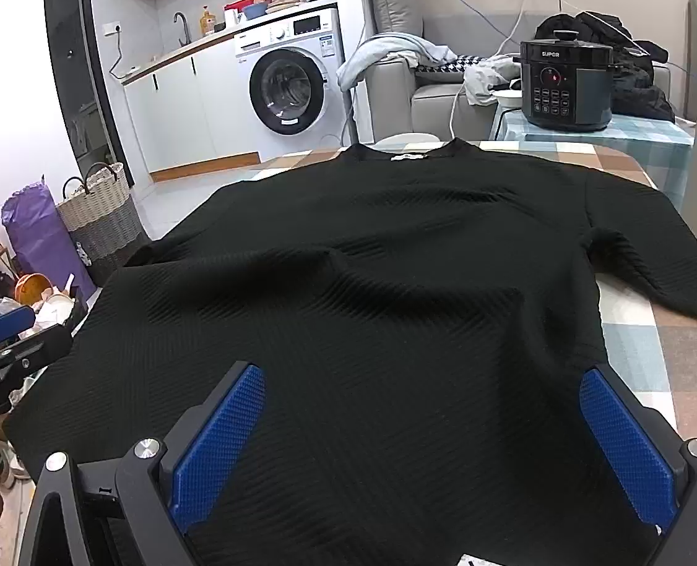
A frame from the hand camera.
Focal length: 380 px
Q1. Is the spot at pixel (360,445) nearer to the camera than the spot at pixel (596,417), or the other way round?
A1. spot at pixel (596,417)

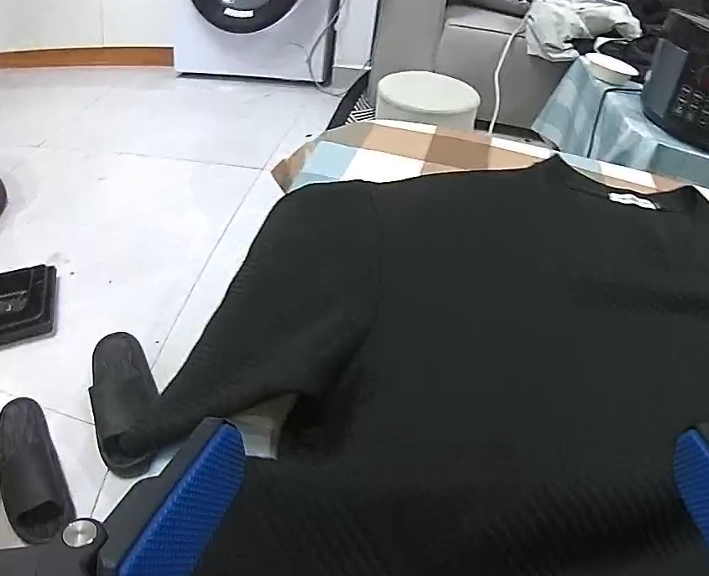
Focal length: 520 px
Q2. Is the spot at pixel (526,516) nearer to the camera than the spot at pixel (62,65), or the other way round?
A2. spot at pixel (526,516)

